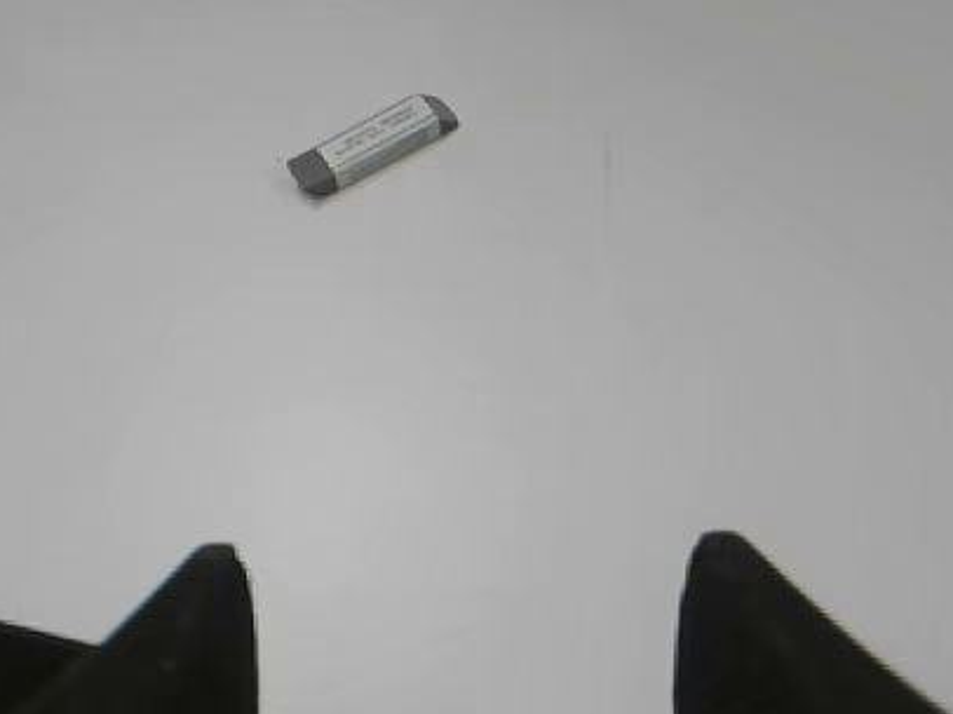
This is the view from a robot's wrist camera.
Ignoring sideways offset, the eraser near (416, 120) is ahead of the fingertips along the approach axis by 31.7 centimeters.
The horizontal offset in the image from the tool tip to the eraser near (416, 120) is 1.3 centimeters left.
